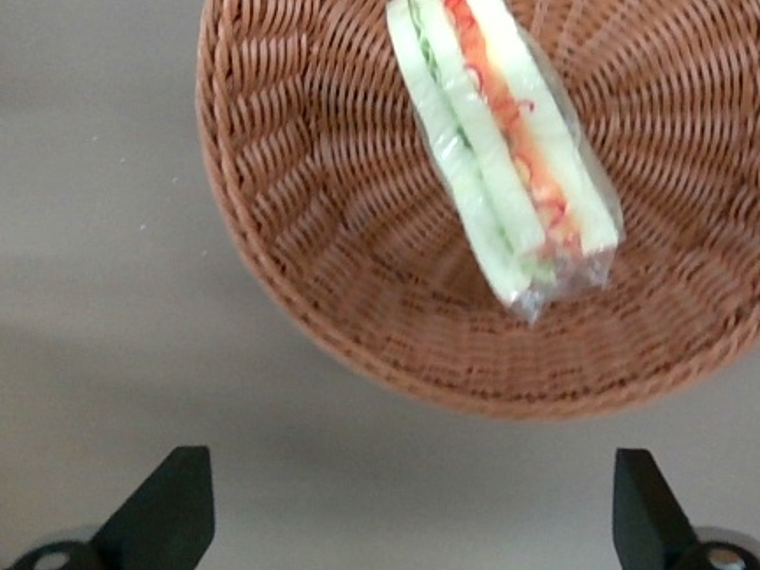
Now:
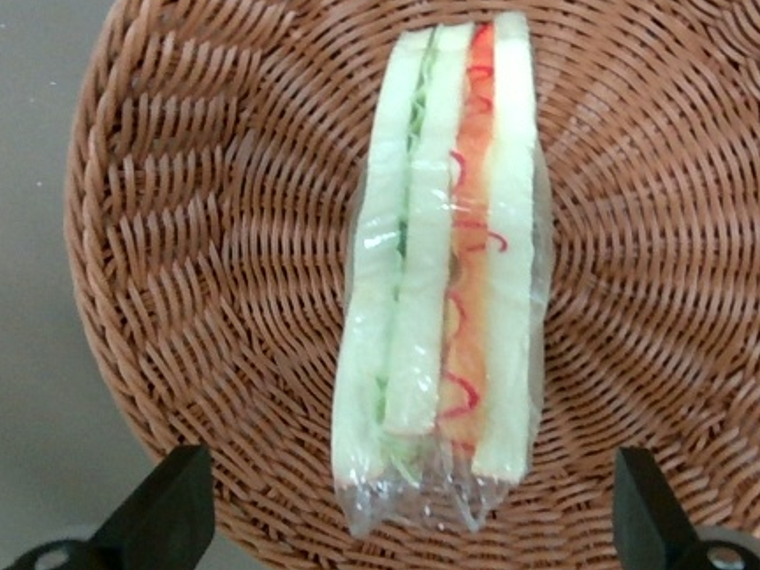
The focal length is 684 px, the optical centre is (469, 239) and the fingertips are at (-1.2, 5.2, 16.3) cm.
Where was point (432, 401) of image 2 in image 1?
[536, 223]
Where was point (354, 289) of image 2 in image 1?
[452, 186]
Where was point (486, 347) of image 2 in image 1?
[553, 172]
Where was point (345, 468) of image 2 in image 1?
[507, 291]
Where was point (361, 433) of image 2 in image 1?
[505, 265]
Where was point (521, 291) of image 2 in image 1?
[557, 126]
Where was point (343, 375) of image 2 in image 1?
[475, 238]
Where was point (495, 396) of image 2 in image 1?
[574, 198]
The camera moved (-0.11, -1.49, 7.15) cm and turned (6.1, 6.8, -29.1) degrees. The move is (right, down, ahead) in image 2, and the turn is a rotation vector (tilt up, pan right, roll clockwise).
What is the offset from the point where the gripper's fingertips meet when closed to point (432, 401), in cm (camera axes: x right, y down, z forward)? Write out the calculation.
Same point in image 1: (536, 223)
Lens distortion: small
Corrected for the turn = (536, 223) rotated by (-6.1, -6.8, 29.1) degrees = (439, 307)
Shift in y = 307 - 401 = -94 px
Pixels from centre = 307 - 239 = 68 px
Depth = (focal length * move down - pixels from centre * move ahead) / shift = (684 * (-1.49) - 68 * 7.15) / (-94) = (-1019.16 - 486.2) / (-94) = -1505.36 / (-94) = 16.0 cm
Right of the camera = (x - centre x) * depth / focal length = (432 - 469) * 16.0 / 684 = -0.9 cm
Down from the camera = (y - centre y) * depth / focal length = (401 - 239) * 16.0 / 684 = 3.8 cm
Offset = (right, down, depth) - fingertips = (-0.9, 3.8, 16.0) - (-1.2, 5.2, 16.3) = (0.3, -1.4, -0.3) cm
Between the fingers? maybe
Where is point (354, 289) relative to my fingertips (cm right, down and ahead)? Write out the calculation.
Same point in image 1: (452, 186)
Lens distortion: small
Corrected for the turn = (452, 186) rotated by (-6.1, -6.8, 29.1) degrees = (384, 234)
Shift in y = 234 - 289 = -55 px
Pixels from centre = 234 - 239 = -5 px
Depth = (focal length * move down - pixels from centre * move ahead) / shift = (684 * (-1.49) - (-5) * 7.15) / (-55) = (-1019.16 - (-35.75)) / (-55) = -983.41 / (-55) = 17.9 cm
Right of the camera = (x - centre x) * depth / focal length = (354 - 469) * 17.9 / 684 = -3.0 cm
Down from the camera = (y - centre y) * depth / focal length = (289 - 239) * 17.9 / 684 = 1.3 cm
Offset = (right, down, depth) - fingertips = (-3.0, 1.3, 17.9) - (-1.2, 5.2, 16.3) = (-1.8, -3.9, 1.6) cm
Between the fingers? no
